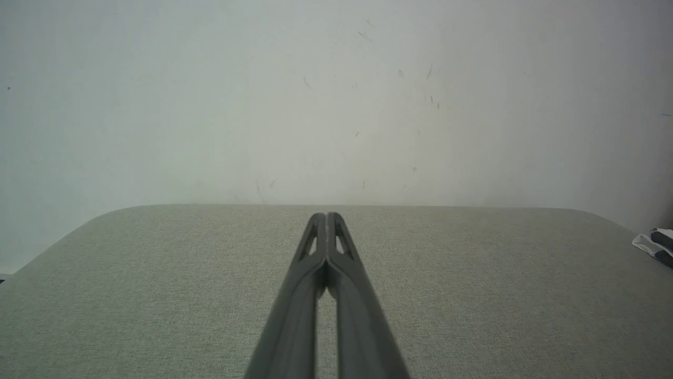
The spot at pixel (430, 105) sits 58.8 centimetres from the camera.
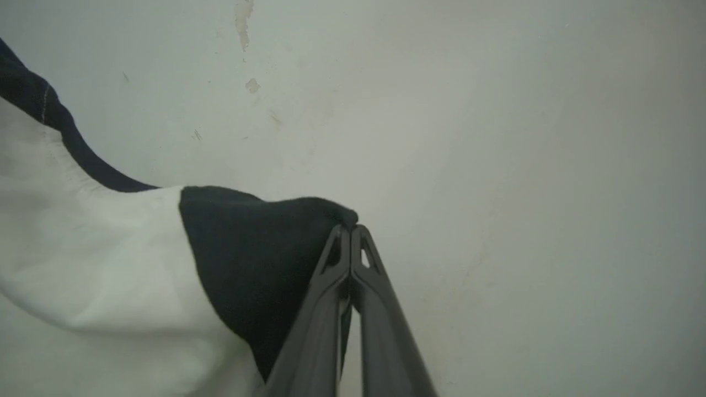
The spot at pixel (340, 193) sits 33.4 centimetres from the camera.
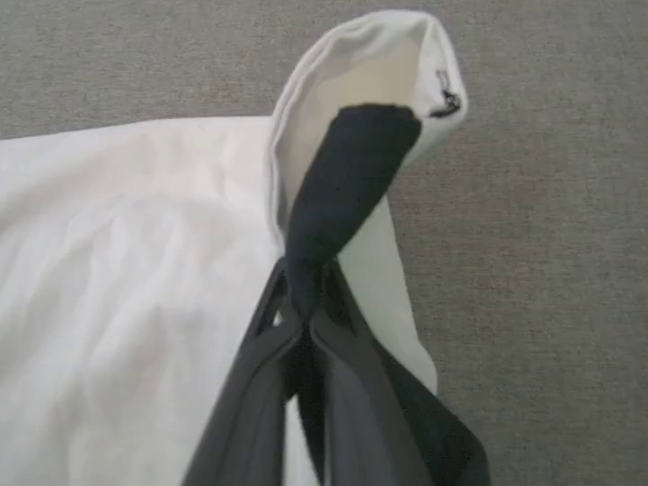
The spot at pixel (160, 18) sits 25.6 centimetres from the camera.
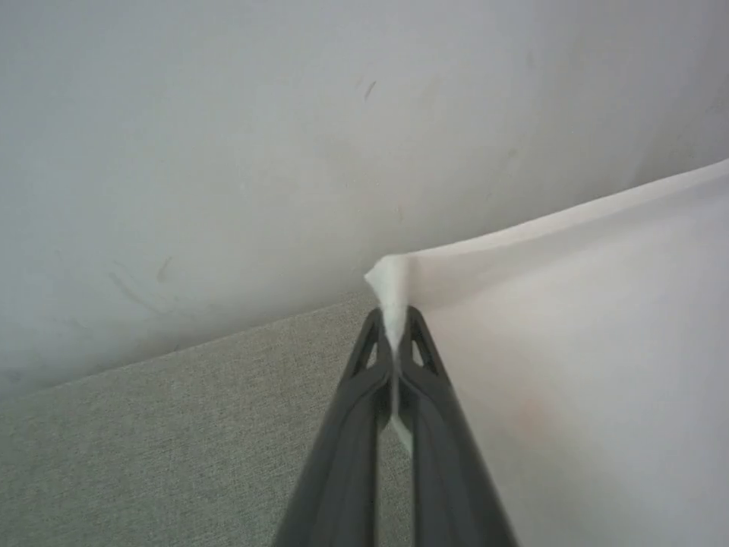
The spot at pixel (149, 153) sits 27.9 centimetres from the camera.
